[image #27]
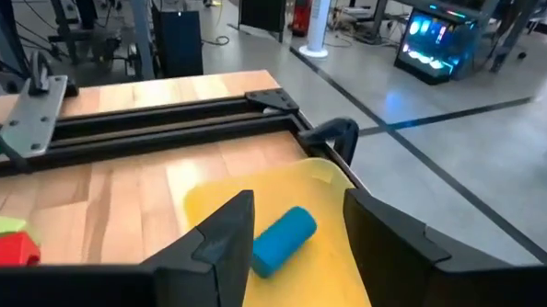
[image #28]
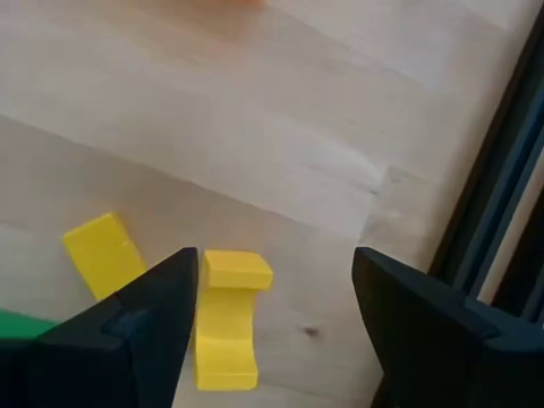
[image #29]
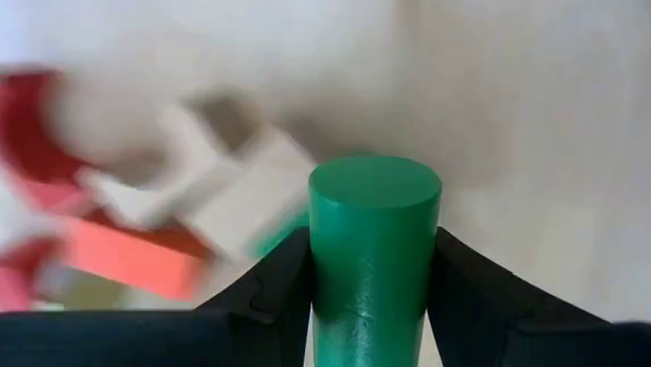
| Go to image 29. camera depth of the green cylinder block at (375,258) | 75 mm |
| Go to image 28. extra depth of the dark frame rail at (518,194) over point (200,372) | 49 mm |
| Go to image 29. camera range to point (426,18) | 146 mm |
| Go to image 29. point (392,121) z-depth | 163 mm |
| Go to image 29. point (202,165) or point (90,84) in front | point (202,165) |
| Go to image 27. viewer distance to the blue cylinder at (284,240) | 237 mm |
